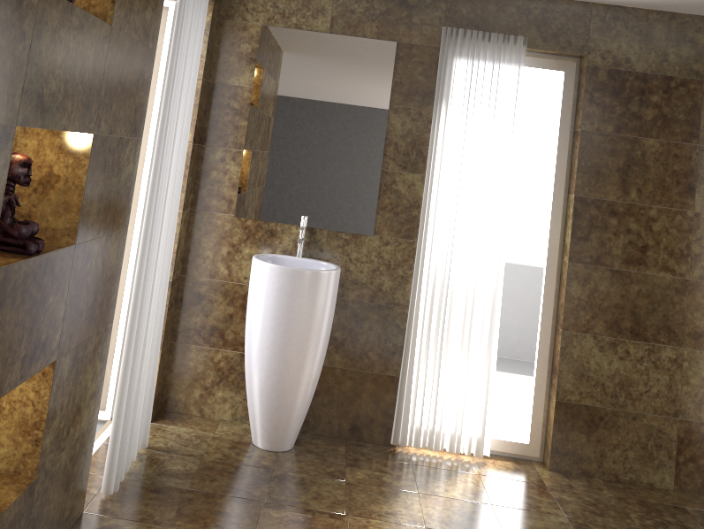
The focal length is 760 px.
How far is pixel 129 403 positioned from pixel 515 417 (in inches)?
112

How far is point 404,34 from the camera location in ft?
13.5

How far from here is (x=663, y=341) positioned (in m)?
4.34

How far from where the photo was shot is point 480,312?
432 cm

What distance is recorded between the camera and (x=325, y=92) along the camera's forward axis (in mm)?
4152

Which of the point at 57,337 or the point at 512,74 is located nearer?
the point at 57,337

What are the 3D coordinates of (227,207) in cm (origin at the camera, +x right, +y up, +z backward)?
(-69, 31, -424)

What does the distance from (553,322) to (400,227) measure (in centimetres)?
99

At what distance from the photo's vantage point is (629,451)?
4416mm

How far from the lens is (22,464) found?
2553 millimetres

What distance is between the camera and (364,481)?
3905 mm

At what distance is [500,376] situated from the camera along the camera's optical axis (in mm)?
6344

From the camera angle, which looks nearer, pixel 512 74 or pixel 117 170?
pixel 117 170

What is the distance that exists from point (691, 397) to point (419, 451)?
145 centimetres

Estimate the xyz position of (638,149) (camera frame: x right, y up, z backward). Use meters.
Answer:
(1.56, 0.62, -4.21)

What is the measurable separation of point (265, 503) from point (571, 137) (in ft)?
8.02

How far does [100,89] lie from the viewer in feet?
7.85

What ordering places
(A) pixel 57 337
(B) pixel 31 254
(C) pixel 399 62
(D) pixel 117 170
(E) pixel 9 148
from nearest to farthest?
(E) pixel 9 148, (B) pixel 31 254, (A) pixel 57 337, (D) pixel 117 170, (C) pixel 399 62

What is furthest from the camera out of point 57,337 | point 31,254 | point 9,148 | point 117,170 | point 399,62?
point 399,62

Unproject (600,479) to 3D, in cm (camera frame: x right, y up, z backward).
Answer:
(127, -106, -442)

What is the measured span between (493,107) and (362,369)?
1.57 meters

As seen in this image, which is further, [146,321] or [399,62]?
[399,62]

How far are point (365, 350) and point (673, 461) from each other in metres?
1.67
